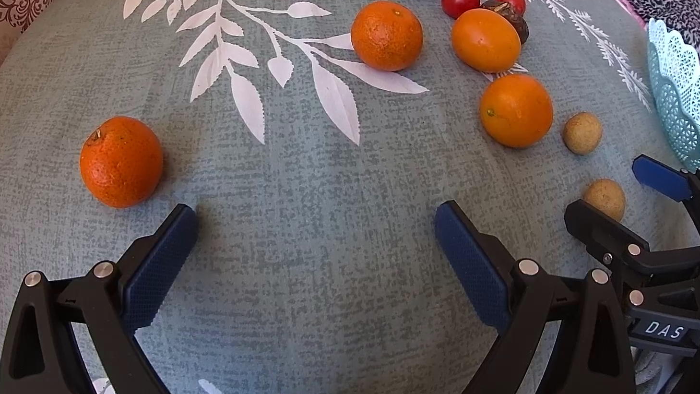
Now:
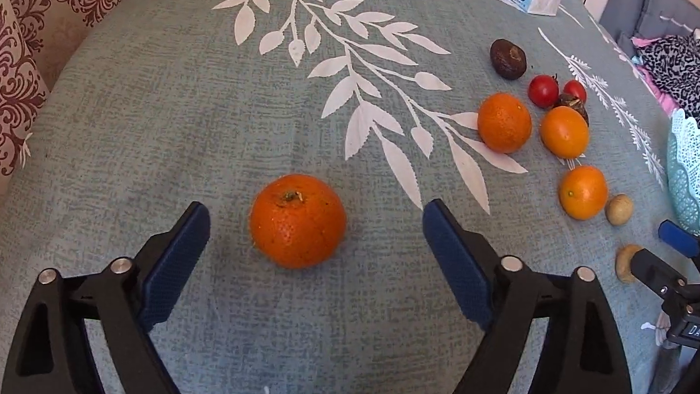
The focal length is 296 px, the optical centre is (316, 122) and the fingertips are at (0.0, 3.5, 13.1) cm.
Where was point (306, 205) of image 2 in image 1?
[104, 141]
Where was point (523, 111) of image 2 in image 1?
[403, 17]
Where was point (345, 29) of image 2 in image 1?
out of view
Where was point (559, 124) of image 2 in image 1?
[471, 29]
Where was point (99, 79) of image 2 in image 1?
[17, 77]
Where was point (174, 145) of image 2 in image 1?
[60, 115]
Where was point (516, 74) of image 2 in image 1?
out of view
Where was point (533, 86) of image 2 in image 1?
out of view
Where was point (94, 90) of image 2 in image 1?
[13, 86]
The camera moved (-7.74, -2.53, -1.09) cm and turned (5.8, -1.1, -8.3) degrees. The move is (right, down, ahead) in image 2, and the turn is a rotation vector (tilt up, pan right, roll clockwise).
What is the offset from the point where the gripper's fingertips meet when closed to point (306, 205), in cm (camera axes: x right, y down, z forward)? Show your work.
Match in image 1: (104, 141)
Lens distortion: too large to triangulate
Depth by eye ≈ 10.5 cm
Right of the camera = (x − centre x) × depth / focal length = (306 − 316) × 10.5 / 296 = -0.4 cm
Down from the camera = (y − centre y) × depth / focal length = (205 − 122) × 10.5 / 296 = 2.9 cm
From the fingertips = (right, down, depth) − fingertips = (-0.4, 2.9, 10.5) − (0.0, 3.5, 13.1) = (-0.4, -0.6, -2.6) cm
Between the fingers? maybe
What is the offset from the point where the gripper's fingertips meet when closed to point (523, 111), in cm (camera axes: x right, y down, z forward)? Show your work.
Match in image 1: (403, 17)
Lens distortion: too large to triangulate
Depth by eye ≈ 15.3 cm
Right of the camera ≈ 13.0 cm
Down from the camera ≈ -0.7 cm
From the fingertips = (right, down, depth) − fingertips = (13.0, -0.7, 15.3) − (0.0, 3.5, 13.1) = (13.0, -4.2, 2.2) cm
Between the fingers? no
